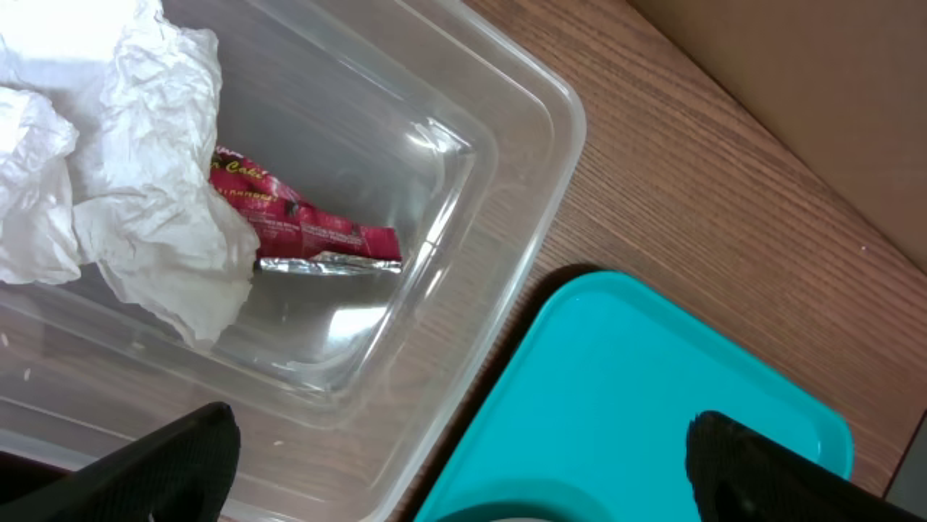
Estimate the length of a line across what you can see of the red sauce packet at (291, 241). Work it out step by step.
Actual size ≈ 3.5 cm
Edges: (278, 270), (311, 203)
Size in pixels = √((311 − 278)² + (270 − 203)²) = 75 px
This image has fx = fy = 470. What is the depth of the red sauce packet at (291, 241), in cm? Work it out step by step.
Depth = focal length × actual size ÷ size in pixels = 470 × 3.5 ÷ 75 = 21.9 cm
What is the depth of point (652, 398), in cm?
32.3
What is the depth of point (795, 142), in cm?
32.0
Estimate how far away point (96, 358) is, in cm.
22.9
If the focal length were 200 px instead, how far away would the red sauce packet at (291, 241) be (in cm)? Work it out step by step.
Depth = focal length × actual size ÷ size in pixels = 200 × 3.5 ÷ 75 = 9.3 cm
